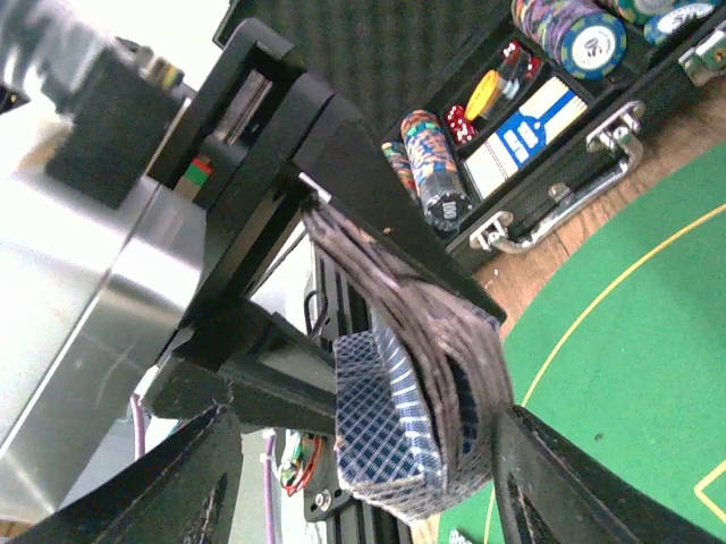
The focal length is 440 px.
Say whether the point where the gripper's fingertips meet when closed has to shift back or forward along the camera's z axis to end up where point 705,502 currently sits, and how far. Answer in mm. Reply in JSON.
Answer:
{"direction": "forward", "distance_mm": 91}

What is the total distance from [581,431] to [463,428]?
18.2 cm

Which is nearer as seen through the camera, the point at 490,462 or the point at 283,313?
the point at 490,462

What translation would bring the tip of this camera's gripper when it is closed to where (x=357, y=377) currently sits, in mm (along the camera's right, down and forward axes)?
(-3, -1, 44)

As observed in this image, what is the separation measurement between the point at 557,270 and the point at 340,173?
23.1 cm

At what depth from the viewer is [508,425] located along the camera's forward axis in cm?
8.8

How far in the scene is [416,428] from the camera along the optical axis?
0.096 m

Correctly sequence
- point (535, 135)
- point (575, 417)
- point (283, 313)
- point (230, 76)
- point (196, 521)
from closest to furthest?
point (196, 521)
point (230, 76)
point (575, 417)
point (535, 135)
point (283, 313)

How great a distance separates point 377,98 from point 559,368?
0.334m

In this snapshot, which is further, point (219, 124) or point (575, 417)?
point (575, 417)

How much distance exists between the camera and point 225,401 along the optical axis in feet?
0.379

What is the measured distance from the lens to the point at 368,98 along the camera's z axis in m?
0.469

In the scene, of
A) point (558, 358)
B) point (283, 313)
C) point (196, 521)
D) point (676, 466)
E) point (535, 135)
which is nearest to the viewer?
point (196, 521)

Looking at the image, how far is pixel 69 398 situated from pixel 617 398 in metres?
0.250

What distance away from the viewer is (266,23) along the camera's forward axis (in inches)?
17.16

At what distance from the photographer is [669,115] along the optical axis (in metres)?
0.268

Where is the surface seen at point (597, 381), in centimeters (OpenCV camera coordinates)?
(13.0, 6.0, 24.1)

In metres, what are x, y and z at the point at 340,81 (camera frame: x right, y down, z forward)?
(-0.021, -0.200, 0.462)

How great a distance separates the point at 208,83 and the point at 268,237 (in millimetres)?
54

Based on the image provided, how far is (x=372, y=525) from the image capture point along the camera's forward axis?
1.068 feet

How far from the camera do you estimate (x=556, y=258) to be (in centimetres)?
29.4

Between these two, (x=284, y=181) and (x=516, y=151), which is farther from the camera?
(x=516, y=151)

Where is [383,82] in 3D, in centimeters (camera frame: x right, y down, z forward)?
(2.4, -19.8, 45.9)

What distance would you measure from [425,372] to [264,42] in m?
0.082

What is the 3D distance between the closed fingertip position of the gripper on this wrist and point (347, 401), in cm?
3.4

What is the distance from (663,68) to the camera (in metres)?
0.237

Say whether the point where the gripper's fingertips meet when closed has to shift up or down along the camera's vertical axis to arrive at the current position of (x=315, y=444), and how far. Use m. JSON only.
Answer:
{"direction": "down", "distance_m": 0.122}
